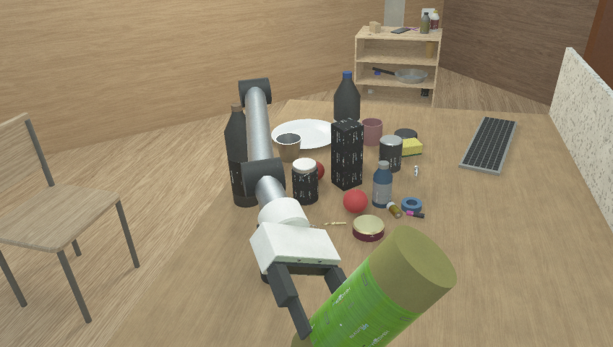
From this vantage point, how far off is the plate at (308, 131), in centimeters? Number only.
176
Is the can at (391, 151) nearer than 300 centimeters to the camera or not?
Yes.
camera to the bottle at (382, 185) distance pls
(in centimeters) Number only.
126
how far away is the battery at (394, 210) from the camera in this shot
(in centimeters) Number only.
125
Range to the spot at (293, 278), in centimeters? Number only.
107
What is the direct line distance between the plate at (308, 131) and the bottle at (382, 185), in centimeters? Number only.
58
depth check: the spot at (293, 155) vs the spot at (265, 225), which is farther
spot at (293, 155)
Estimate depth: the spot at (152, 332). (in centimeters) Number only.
94
